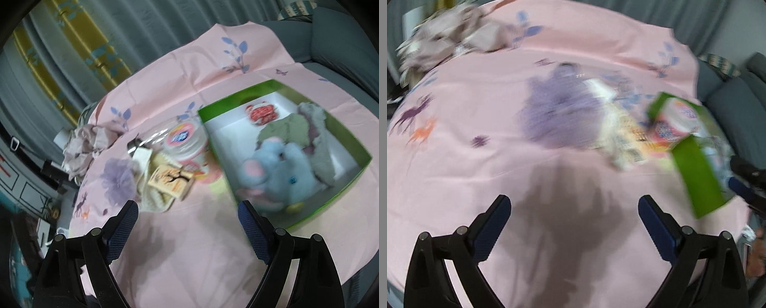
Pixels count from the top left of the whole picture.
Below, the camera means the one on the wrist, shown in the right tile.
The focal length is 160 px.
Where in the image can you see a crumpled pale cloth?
(445,41)

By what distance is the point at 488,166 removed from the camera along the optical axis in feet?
0.63

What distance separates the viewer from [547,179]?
20.3cm

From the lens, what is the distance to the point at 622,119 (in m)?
0.24

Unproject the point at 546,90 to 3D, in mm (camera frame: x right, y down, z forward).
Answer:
(-38, -81, 191)

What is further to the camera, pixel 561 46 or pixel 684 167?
pixel 561 46

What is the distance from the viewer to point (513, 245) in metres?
0.14

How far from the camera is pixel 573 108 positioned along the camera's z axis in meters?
0.21

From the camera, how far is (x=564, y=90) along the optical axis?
0.20m

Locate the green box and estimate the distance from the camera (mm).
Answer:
[698, 169], 218 mm

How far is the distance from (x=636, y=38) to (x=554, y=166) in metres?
0.60

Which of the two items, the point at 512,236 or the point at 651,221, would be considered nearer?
the point at 651,221

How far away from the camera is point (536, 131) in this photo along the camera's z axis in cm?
20.0

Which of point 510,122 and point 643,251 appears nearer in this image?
point 643,251

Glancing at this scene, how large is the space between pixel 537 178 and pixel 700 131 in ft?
1.53

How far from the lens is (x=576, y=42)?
1.521 ft

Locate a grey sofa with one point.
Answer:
(745, 117)

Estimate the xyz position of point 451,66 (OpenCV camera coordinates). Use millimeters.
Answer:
(-342, -237, 287)

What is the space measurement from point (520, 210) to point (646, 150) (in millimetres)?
206

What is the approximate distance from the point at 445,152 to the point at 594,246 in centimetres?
24.3
